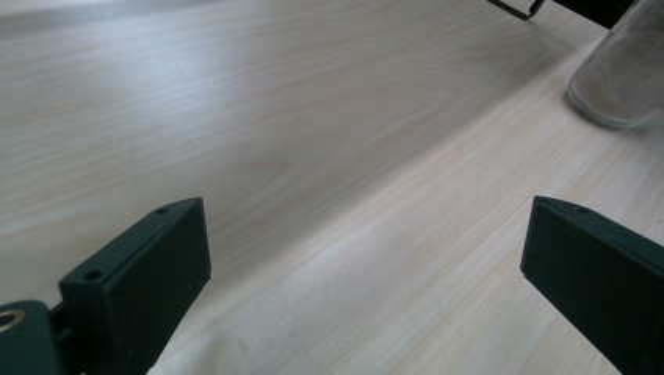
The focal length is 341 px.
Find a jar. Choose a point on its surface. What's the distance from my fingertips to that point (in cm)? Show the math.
Where the fingertips would meet: at (360, 210), depth ≈ 11.4 cm
Jar: at (622, 71), depth ≈ 20.5 cm
Ahead = object depth - fingertip depth = 20.5 - 11.4 = 9.1 cm
Right of the fingertips ≈ 16.7 cm
Down from the fingertips ≈ -7.9 cm
Distance = √(ahead² + right² + down²) = √(9.1² + 16.7² + (-7.9)²) = 20.6 cm
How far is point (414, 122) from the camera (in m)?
0.198
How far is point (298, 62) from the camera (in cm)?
21.4
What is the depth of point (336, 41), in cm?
23.5
